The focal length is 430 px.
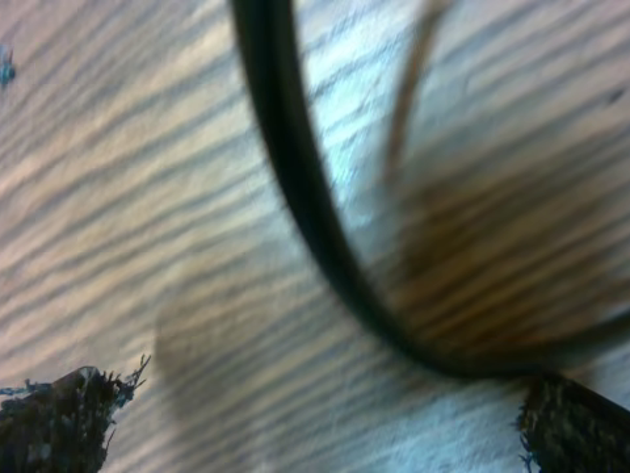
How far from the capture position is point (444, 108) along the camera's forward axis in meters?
0.09

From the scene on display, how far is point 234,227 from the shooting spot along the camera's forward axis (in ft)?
0.35

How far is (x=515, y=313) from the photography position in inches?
3.76

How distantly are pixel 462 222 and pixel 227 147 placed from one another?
59mm

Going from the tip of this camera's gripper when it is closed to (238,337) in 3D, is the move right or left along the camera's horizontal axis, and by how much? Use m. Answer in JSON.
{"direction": "left", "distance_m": 0.022}

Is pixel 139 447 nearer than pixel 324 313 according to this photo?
No

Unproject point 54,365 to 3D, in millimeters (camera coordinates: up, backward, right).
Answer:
(-39, -129, -78)

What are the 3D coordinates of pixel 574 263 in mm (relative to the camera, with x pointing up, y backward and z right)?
(-6, -91, 57)

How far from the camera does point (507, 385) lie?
9.8cm

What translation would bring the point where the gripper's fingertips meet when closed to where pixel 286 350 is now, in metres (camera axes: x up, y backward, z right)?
(0.005, -0.015, -0.009)

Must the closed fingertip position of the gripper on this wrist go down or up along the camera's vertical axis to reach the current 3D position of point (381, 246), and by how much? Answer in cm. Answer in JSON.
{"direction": "up", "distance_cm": 3.2}

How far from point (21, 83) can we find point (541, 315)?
0.475ft

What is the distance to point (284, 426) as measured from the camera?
0.11m

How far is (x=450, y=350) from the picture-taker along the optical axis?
0.10 metres

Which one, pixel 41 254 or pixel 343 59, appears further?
pixel 41 254

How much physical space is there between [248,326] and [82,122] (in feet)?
0.23

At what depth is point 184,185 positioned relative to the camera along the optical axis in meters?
0.11

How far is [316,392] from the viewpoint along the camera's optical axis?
0.361ft

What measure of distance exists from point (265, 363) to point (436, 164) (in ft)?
0.22

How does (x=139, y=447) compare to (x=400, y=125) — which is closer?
(x=400, y=125)

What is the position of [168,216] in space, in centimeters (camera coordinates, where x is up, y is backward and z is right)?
(0.5, -11.2, -3.8)

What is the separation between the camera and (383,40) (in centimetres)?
9.3

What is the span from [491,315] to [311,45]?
0.244 feet

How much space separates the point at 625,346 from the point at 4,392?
17.3 centimetres

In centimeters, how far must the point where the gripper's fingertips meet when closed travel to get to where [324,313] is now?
1.9
